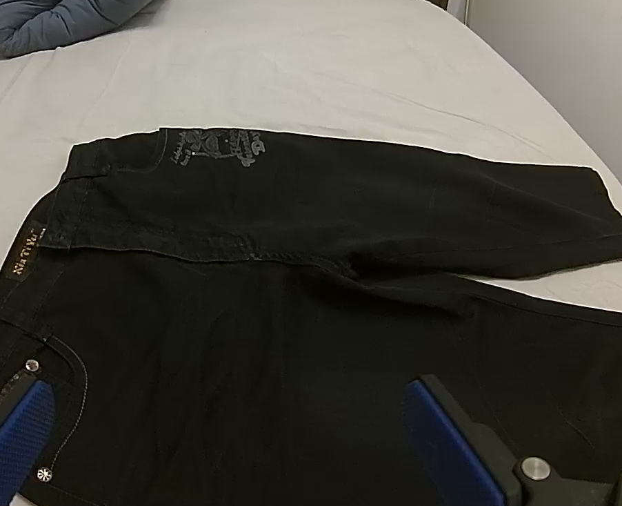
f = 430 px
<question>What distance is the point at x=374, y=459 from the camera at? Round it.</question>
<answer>29 cm</answer>
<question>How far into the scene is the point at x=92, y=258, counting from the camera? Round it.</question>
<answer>37 cm</answer>
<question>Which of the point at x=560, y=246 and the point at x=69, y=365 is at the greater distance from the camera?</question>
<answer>the point at x=560, y=246</answer>
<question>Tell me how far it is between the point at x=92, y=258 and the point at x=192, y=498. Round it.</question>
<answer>24 cm</answer>
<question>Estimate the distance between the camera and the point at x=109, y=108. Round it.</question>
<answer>57 cm</answer>
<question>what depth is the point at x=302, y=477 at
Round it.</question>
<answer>27 cm</answer>
